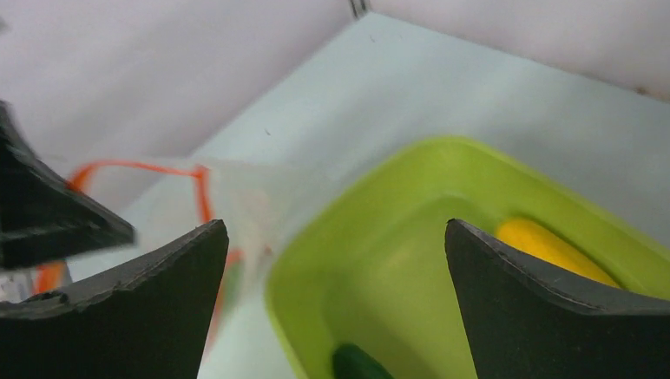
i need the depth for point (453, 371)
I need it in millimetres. About 345 mm
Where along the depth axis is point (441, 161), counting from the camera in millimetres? About 407 mm
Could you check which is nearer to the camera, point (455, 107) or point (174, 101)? Point (455, 107)
